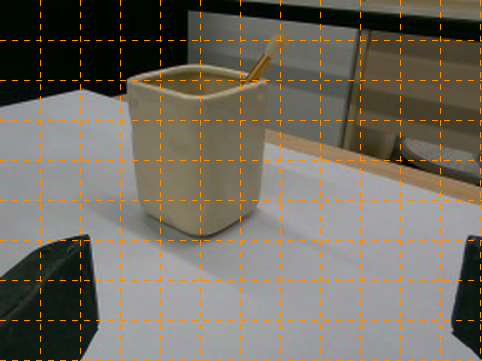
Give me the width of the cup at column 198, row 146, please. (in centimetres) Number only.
9

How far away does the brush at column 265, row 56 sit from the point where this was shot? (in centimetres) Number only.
29

